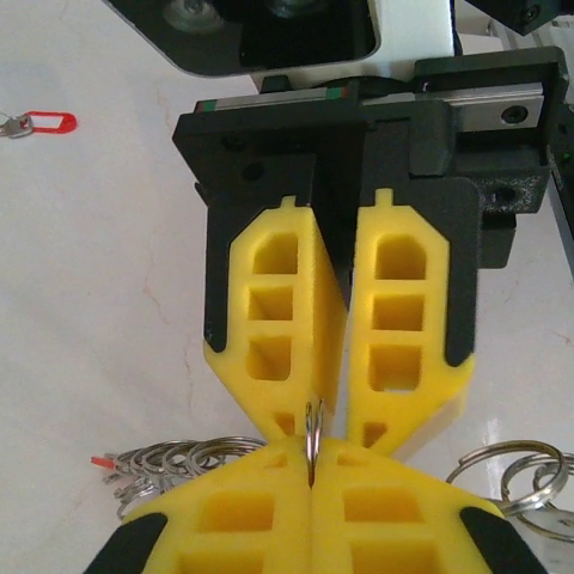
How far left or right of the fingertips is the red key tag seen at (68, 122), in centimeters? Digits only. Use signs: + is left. 20.2
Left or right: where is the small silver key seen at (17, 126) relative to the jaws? left
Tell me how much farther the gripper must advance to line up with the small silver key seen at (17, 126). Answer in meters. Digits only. 0.329
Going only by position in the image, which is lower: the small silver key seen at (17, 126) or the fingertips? the fingertips
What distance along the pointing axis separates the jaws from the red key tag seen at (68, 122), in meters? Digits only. 0.338
